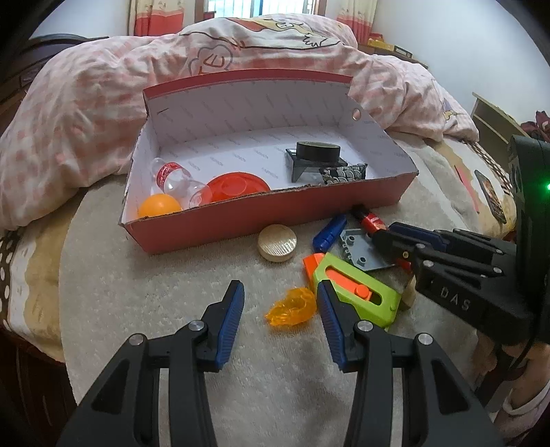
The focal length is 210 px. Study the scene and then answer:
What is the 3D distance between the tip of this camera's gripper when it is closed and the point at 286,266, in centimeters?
3.5

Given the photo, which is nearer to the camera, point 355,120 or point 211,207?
point 211,207

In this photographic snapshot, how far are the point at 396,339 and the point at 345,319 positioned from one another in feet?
0.080

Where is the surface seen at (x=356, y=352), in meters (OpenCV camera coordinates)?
(0.029, 0.045, 0.065)

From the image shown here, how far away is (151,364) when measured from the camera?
0.199ft

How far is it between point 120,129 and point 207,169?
0.145 m

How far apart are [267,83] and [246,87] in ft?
0.090

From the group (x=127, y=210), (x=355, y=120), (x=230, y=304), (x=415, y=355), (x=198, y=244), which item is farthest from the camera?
(x=355, y=120)

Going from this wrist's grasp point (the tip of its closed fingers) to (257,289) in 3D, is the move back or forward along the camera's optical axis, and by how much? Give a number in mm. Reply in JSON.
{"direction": "forward", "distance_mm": 21}

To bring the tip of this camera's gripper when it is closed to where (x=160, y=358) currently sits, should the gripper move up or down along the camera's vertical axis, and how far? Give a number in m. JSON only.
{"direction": "down", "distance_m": 0.017}

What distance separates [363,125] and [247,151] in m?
0.163

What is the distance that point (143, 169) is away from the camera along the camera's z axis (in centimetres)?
17.6

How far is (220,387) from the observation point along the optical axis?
0.105 m

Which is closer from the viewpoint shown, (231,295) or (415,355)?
(415,355)

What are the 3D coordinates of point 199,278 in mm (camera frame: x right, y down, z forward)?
(-63, 38, 153)

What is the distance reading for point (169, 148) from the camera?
23.8cm

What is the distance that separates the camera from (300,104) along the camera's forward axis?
0.837ft

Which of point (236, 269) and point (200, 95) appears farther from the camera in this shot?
point (200, 95)

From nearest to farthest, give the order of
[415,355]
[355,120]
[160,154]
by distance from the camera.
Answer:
[415,355] → [160,154] → [355,120]

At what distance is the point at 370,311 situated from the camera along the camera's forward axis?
12.6 centimetres

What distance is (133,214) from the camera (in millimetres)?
139

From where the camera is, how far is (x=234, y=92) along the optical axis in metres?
0.214

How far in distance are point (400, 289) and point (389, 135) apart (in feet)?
1.119

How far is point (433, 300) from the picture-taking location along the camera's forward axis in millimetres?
90

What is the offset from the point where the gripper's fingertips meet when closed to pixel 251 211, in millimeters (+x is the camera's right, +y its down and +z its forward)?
(-21, -48, 24)

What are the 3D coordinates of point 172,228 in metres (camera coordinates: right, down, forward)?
(-0.079, -0.001, 0.141)

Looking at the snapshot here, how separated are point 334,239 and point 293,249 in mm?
39
